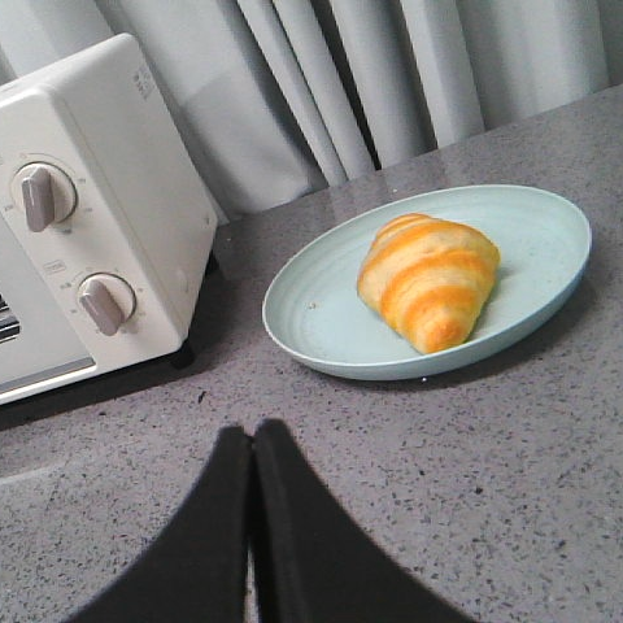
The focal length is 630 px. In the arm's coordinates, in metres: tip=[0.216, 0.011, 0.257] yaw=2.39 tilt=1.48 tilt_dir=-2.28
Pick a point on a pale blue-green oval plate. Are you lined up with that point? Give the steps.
Pale blue-green oval plate: pixel (317, 317)
Where the gripper would land, going straight down: below the image
Gap right in the image ≈ -0.009 m
Gap up in the image ≈ 0.288 m
Image right, in the arm's axes = (cos(yaw), sin(yaw)) = (cos(2.39), sin(2.39)) = (-0.731, 0.683)
Image up, in the arm's axes = (-sin(yaw), cos(yaw)) = (-0.683, -0.731)
Move = gap right × image right + gap up × image up = -0.009 × (-0.731, 0.683) + 0.288 × (-0.683, -0.731) = (-0.190, -0.217) m
Goal = tip + move = (0.216, 0.011) + (-0.190, -0.217) = (0.026, -0.206) m
Distance to move = √((-0.190)² + (-0.217)²) = 0.288 m
Lined up (within 0.02 m)? 0.288 ≥ 0.02, so no
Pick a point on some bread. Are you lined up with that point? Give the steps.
Bread: pixel (428, 269)
Where the gripper would land, going straight down: below the image
Gap right in the image ≈ 0.064 m
Gap up in the image ≈ 0.231 m
Image right, in the arm's axes = (cos(yaw), sin(yaw)) = (cos(2.39), sin(2.39)) = (-0.731, 0.683)
Image up, in the arm's axes = (-sin(yaw), cos(yaw)) = (-0.683, -0.731)
Move = gap right × image right + gap up × image up = 0.064 × (-0.731, 0.683) + 0.231 × (-0.683, -0.731) = (-0.205, -0.125) m
Goal = tip + move = (0.216, 0.011) + (-0.205, -0.125) = (0.011, -0.114) m
Distance to move = √((-0.205)² + (-0.125)²) = 0.240 m
Lined up (within 0.02 m)? 0.240 ≥ 0.02, so no
